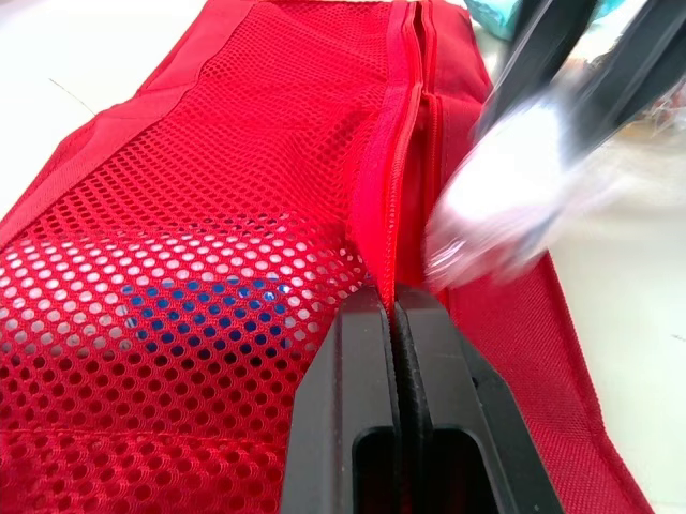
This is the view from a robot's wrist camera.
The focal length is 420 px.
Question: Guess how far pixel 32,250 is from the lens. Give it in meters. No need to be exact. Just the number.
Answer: 0.11

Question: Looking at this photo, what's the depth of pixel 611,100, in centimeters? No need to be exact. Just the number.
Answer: 9

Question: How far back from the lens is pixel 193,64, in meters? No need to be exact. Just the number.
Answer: 0.20

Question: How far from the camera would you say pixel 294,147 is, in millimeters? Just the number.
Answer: 149

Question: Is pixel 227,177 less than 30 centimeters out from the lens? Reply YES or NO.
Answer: YES

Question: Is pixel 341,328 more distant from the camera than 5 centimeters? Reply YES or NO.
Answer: YES

